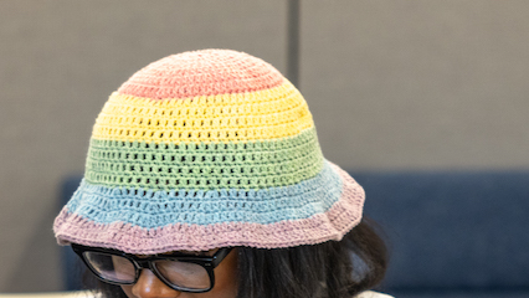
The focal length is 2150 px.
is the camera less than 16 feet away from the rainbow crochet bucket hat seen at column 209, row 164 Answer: yep
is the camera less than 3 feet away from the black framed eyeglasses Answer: nope
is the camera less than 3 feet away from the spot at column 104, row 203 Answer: nope
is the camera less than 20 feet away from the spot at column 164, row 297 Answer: yep
